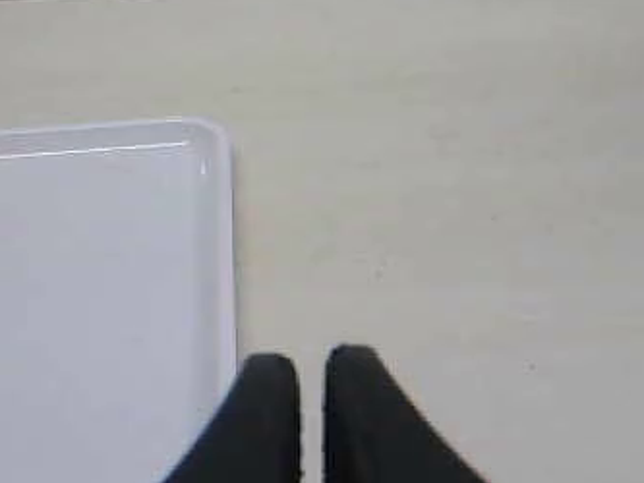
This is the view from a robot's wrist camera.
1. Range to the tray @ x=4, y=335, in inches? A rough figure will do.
It's roughly 16in from the lens.
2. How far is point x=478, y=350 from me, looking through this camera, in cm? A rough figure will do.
Around 40cm.
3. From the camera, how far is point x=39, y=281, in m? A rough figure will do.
Its depth is about 0.43m.
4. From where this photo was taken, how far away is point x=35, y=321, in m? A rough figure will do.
Point x=35, y=321 sits about 0.41m away.
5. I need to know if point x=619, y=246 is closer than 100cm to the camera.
yes
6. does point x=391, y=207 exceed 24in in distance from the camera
no
